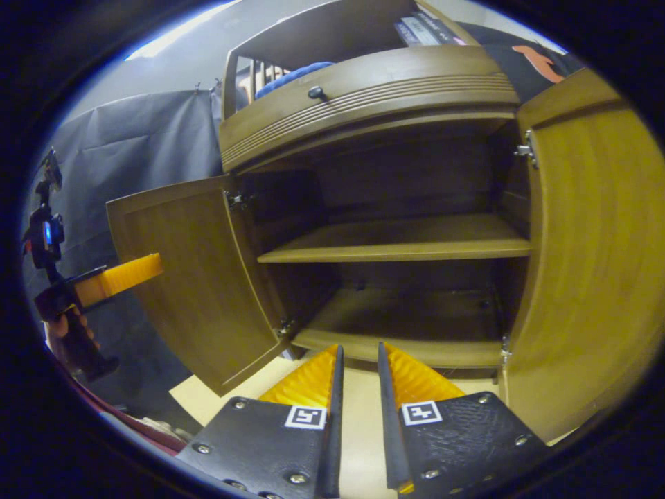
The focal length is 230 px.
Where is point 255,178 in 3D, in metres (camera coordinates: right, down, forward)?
(-0.175, -0.179, 0.453)

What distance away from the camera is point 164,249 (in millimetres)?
289

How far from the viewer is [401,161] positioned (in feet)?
1.68

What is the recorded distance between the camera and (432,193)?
0.51m

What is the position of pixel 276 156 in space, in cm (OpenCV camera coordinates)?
(-10.0, -18.0, 34.6)

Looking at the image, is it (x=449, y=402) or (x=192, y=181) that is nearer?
(x=449, y=402)

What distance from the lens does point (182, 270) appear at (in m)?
0.32

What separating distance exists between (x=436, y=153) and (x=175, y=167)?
97.0cm

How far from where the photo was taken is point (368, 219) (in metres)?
0.63

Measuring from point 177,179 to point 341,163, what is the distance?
69.7cm

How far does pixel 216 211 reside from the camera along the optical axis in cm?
37.9

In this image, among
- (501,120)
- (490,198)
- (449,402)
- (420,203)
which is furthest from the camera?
(420,203)

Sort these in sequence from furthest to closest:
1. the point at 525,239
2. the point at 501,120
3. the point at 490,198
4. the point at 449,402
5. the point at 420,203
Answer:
the point at 420,203 → the point at 490,198 → the point at 525,239 → the point at 501,120 → the point at 449,402

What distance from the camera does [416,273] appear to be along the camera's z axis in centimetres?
63.6

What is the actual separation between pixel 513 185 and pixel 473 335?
36.0 cm

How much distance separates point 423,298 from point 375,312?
0.499ft

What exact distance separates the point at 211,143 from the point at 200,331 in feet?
2.96

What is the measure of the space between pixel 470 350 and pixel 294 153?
53.5 centimetres

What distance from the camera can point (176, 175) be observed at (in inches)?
28.45

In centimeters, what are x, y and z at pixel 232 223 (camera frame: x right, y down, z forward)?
(-19.9, -5.9, 40.8)

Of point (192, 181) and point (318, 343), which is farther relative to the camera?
point (318, 343)

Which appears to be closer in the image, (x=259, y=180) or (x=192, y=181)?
(x=192, y=181)

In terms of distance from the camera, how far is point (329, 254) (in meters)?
0.37
